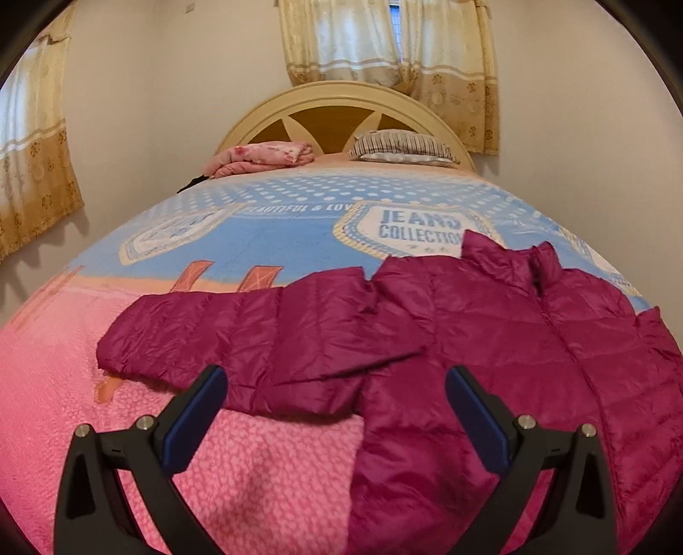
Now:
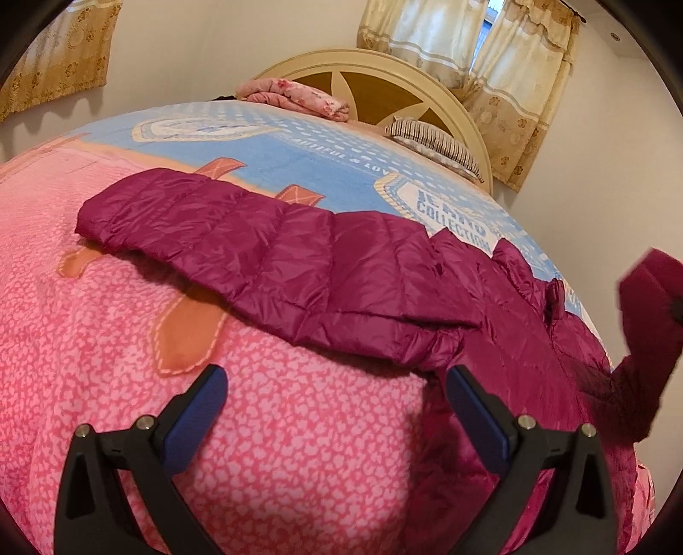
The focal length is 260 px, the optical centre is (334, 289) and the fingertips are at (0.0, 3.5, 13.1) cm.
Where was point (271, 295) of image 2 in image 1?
[232, 383]
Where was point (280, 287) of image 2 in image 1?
[237, 375]
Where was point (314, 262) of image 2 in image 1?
[263, 345]
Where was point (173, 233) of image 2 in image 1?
[160, 356]
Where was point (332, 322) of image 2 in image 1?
[271, 395]
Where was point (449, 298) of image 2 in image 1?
[378, 338]
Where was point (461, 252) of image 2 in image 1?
[406, 275]
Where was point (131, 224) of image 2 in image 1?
[133, 354]
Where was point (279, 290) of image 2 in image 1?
[236, 378]
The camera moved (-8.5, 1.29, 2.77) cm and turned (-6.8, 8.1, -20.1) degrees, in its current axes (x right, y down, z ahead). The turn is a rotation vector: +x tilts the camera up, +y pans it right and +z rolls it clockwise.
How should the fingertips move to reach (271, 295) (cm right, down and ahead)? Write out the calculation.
Match in image 1: (232, 383)
Lens distortion: too large to triangulate
Depth by eye ≈ 14.6 cm
Right of the camera = (x - centre x) · depth / focal length = (271 - 334) · 14.6 / 260 = -3.5 cm
Down from the camera = (y - centre y) · depth / focal length = (295 - 289) · 14.6 / 260 = 0.3 cm
From the fingertips = (right, down, depth) - fingertips = (-3.5, 0.3, 14.6) - (0.0, 3.5, 13.1) = (-3.5, -3.2, 1.5) cm
Between the fingers? no
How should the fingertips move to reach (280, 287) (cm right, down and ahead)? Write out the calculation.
Match in image 1: (237, 375)
Lens distortion: too large to triangulate
Depth by eye ≈ 15.3 cm
Right of the camera = (x - centre x) · depth / focal length = (280 - 334) · 15.3 / 260 = -3.2 cm
Down from the camera = (y - centre y) · depth / focal length = (287 - 289) · 15.3 / 260 = -0.1 cm
From the fingertips = (right, down, depth) - fingertips = (-3.2, -0.1, 15.3) - (0.0, 3.5, 13.1) = (-3.2, -3.6, 2.2) cm
Between the fingers? no
